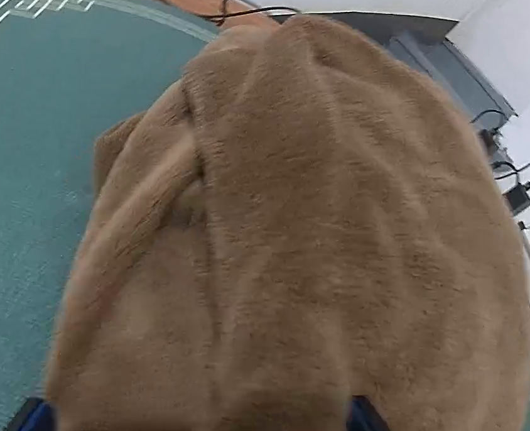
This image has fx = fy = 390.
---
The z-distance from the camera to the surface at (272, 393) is 9 centimeters.
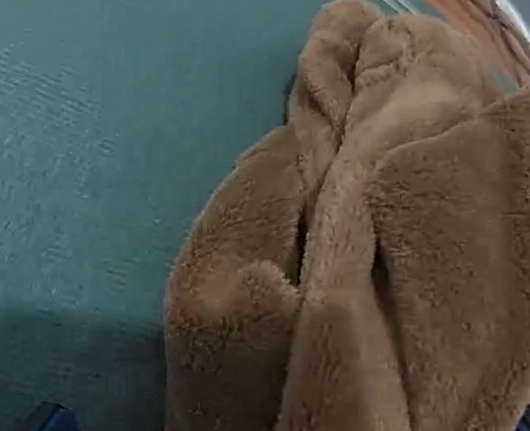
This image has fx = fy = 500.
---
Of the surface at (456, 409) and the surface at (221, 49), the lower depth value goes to the surface at (456, 409).
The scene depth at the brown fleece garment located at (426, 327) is 10 centimeters.
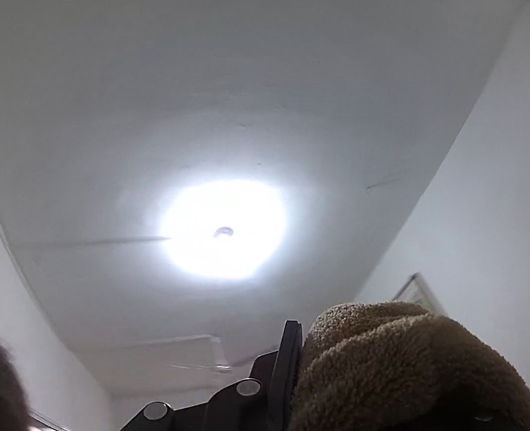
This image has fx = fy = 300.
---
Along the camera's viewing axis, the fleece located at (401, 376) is 5 centimeters out.
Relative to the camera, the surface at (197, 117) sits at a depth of 178 centimeters.
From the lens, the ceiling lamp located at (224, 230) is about 246 centimeters away.
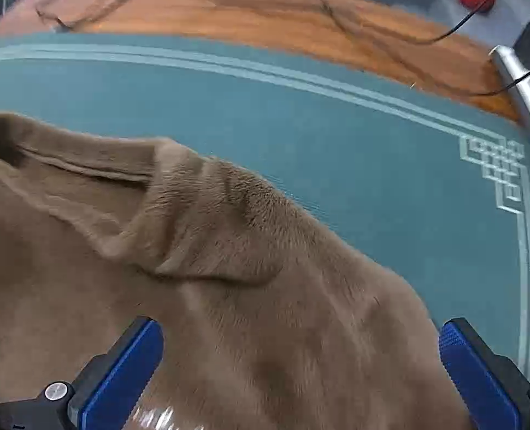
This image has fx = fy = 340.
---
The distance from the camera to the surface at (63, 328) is 18 centimeters.
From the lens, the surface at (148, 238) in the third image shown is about 232 centimeters away.
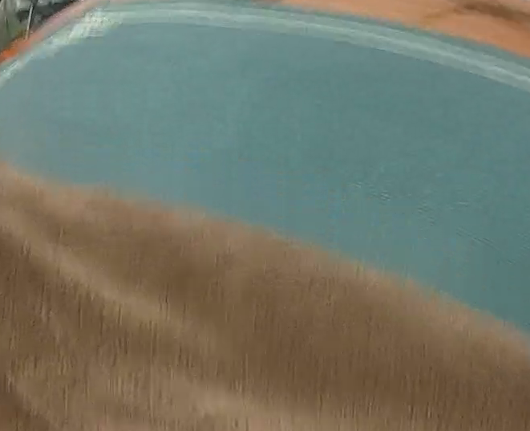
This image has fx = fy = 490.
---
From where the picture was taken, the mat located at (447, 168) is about 23 centimeters away.
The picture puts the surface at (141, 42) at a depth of 40 centimeters.
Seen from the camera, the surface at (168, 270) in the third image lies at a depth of 260 centimeters.
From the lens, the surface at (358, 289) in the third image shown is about 334 centimeters away.
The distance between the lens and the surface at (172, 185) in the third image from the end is 206 centimeters.
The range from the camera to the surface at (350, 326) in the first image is 10 centimeters.
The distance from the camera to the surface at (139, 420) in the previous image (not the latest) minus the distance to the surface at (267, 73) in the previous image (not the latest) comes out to -14 centimeters.
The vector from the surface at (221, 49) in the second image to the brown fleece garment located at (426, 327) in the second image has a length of 17 centimeters.
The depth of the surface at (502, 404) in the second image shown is 9 centimeters.
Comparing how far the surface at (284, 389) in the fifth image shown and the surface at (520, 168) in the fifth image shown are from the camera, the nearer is the surface at (284, 389) in the fifth image shown.
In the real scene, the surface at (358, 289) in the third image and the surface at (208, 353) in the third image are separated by 214 centimeters, point to point.
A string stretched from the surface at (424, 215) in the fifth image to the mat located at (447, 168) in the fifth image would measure 4 centimeters.
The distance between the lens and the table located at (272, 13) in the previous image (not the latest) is 37 centimeters.
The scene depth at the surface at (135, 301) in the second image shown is 16 centimeters.
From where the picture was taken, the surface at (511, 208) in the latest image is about 20 centimeters away.
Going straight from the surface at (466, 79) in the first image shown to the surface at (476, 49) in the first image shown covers 22 centimeters.
